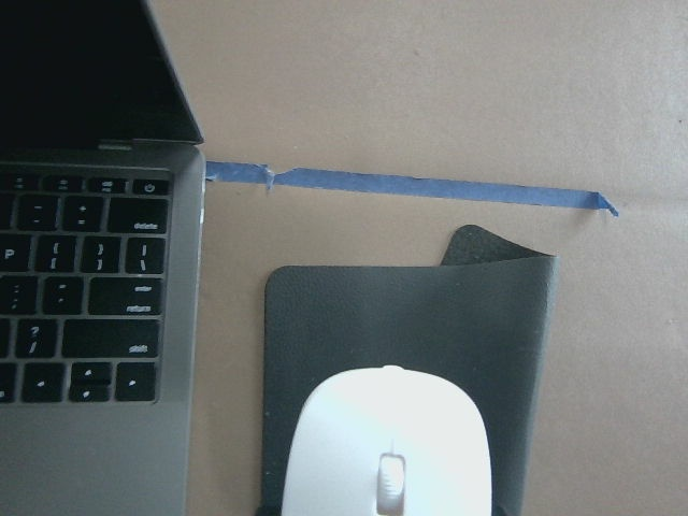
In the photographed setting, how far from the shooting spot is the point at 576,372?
0.258m

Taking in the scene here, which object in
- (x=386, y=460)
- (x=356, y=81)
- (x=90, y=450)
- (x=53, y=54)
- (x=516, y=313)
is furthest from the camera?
(x=356, y=81)

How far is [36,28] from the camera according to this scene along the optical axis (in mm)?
136

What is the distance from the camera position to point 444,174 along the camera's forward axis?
0.264m

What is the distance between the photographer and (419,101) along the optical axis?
0.268 meters

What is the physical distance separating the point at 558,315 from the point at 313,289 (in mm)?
129

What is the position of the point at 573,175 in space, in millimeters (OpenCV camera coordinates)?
(126, -47, 274)

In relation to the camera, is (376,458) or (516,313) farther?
(516,313)

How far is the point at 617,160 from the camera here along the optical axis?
0.280 m

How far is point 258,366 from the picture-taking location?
0.237 m

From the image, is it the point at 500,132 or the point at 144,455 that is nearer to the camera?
the point at 144,455

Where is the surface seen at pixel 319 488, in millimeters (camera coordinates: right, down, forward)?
(-6, 59, 129)

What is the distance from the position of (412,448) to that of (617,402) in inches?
7.23

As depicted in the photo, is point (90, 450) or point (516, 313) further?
point (516, 313)

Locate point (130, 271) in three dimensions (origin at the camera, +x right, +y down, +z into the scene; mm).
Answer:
(-97, 5, 226)

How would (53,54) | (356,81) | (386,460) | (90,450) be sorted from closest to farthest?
1. (386,460)
2. (53,54)
3. (90,450)
4. (356,81)

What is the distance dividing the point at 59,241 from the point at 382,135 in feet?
0.533

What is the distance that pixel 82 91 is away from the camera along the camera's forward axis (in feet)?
0.591

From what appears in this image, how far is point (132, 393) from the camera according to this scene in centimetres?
21.9

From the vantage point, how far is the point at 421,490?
123 millimetres

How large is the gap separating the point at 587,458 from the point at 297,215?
0.191m

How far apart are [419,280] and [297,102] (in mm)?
111

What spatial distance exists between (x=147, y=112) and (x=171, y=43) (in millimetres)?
75
